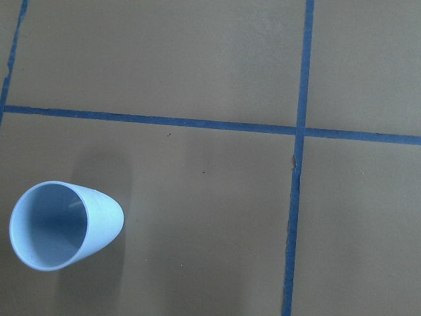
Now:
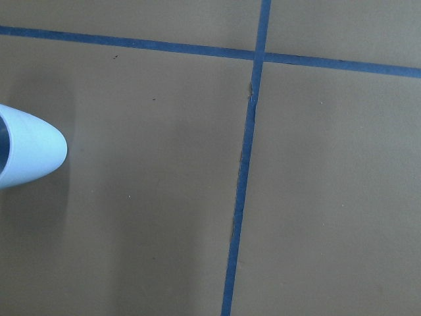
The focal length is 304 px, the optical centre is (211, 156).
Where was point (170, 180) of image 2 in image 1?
[220, 249]
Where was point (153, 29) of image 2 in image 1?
[203, 110]
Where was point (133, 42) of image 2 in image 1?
[185, 121]
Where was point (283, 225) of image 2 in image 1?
[334, 295]
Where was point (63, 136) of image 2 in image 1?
[121, 208]
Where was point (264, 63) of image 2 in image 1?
[305, 137]
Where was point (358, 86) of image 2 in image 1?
[397, 157]
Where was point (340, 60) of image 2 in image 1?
[377, 134]
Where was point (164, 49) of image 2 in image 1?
[212, 127]
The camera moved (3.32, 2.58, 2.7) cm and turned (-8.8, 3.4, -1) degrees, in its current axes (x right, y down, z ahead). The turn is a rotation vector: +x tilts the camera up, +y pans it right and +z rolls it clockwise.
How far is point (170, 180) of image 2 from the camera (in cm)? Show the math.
Match in image 1: (220, 249)
Lens distortion: small
Corrected for the turn = (220, 249) rotated by (8.8, -3.4, 1) degrees = (201, 200)
Shift in x = 201 − 170 = 31 px
Pixels from centre = 201 − 211 = -10 px
Depth = (focal length × move right − pixels from centre × move ahead) / shift = (304 × 3.32 − (-10) × 2.7) / 31 = (1009.28 − (-27)) / 31 = 1036.28 / 31 = 33.4 cm
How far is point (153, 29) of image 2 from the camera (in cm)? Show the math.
Match in image 1: (203, 110)
Lens distortion: small
Corrected for the turn = (203, 110) rotated by (8.8, -3.4, 1) degrees = (185, 60)
Shift in x = 185 − 153 = 32 px
Pixels from centre = 185 − 211 = -26 px
Depth = (focal length × move right − pixels from centre × move ahead) / shift = (304 × 3.32 − (-26) × 2.7) / 32 = (1009.28 − (-70.2)) / 32 = 1079.48 / 32 = 33.7 cm
